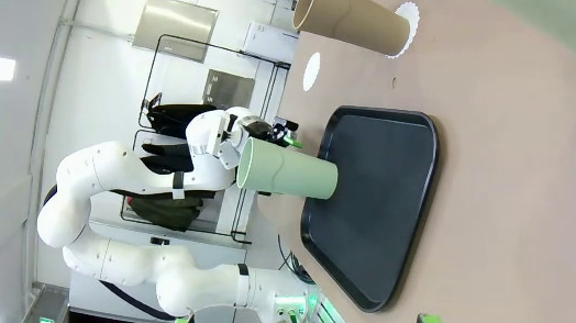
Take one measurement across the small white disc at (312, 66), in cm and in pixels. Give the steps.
Real span ≈ 9.9 cm
Edges: (305, 90), (318, 51)
Apparent span = √((318 − 305)² + (90 − 51)²) = 41 px
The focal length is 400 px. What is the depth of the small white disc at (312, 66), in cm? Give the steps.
Distance from the camera = focal length × real span ÷ apparent span = 400 × 9.9 ÷ 41 = 96.6 cm
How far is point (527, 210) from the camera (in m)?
0.31
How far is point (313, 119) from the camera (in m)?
0.85
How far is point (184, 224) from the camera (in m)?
4.12
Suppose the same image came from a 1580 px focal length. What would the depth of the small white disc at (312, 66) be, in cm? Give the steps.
Distance from the camera = focal length × real span ÷ apparent span = 1580 × 9.9 ÷ 41 = 381.5 cm
